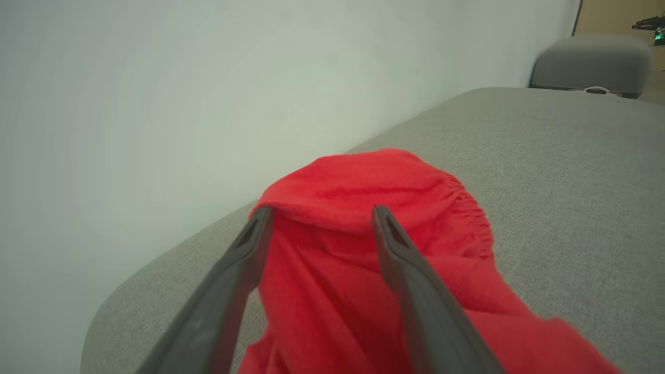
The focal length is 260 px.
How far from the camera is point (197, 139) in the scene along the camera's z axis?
0.340 meters

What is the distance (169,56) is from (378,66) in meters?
0.348

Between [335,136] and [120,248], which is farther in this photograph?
[335,136]

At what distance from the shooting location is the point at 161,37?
272mm

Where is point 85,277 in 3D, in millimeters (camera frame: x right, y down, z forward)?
(-319, 93, 317)

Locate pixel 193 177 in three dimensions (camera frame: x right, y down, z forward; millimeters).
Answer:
(-197, -38, 356)

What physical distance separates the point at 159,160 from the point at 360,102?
34.9cm

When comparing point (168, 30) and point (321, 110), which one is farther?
point (321, 110)

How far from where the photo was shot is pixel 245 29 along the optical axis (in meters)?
0.322

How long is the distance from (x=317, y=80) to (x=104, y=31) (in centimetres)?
26.7

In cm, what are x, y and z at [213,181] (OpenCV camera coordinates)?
(-17.8, -3.5, 37.8)

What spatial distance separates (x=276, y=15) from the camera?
0.337m

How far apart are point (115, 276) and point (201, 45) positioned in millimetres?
321

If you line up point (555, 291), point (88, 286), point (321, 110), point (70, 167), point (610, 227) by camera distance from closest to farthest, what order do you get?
1. point (555, 291)
2. point (610, 227)
3. point (70, 167)
4. point (88, 286)
5. point (321, 110)

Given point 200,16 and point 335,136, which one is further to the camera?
point 335,136

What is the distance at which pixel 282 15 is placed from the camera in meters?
0.342

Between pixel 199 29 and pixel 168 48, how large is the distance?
4.2 centimetres

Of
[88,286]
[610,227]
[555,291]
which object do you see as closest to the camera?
[555,291]

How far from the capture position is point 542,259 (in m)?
0.197

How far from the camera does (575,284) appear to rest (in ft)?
0.581

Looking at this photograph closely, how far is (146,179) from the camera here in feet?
1.048

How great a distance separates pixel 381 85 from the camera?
508 mm

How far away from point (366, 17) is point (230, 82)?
0.836 feet
